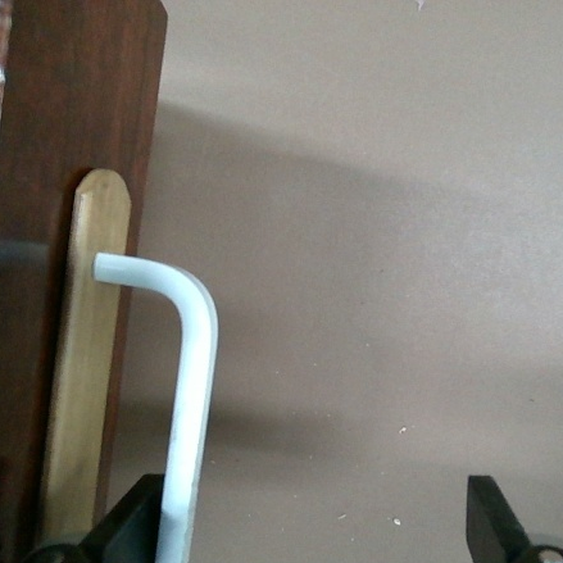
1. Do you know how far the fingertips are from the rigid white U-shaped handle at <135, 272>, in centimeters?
9.4 cm.
